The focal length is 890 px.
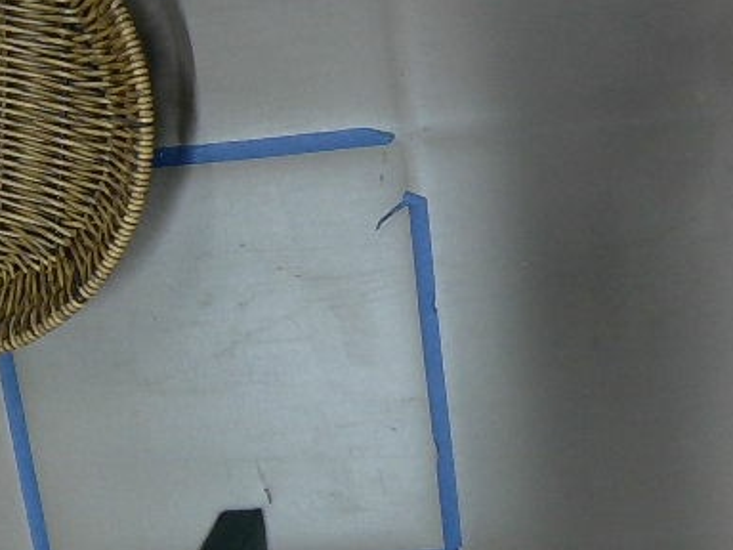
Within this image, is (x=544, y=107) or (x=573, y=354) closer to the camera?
(x=544, y=107)

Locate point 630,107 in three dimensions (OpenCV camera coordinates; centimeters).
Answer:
(13.0, -8.3, 42.8)

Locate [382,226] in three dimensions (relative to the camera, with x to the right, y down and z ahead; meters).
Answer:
(0.009, -0.025, 0.461)

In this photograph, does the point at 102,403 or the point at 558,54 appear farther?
the point at 102,403

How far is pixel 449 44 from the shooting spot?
17.07 inches

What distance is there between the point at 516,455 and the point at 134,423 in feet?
0.688

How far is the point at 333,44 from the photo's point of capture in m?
0.442

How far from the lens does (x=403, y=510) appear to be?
0.498 m

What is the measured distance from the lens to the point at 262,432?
499 millimetres

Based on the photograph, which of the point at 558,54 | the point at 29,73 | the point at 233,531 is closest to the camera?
the point at 233,531

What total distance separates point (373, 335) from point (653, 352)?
0.485 feet

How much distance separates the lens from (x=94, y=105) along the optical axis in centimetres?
46.2

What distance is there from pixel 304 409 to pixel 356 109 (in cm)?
16.4

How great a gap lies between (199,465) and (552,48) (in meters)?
0.294

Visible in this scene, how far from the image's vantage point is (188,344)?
1.615ft

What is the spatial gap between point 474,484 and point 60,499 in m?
0.233

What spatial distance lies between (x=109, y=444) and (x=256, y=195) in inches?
6.50

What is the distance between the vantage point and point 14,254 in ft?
1.593

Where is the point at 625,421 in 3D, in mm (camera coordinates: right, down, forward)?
(138, 78, 467)

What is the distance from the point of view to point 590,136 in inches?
17.10

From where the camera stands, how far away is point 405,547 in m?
0.503

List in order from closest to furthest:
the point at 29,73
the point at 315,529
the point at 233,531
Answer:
the point at 233,531, the point at 29,73, the point at 315,529

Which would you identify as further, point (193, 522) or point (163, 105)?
point (193, 522)
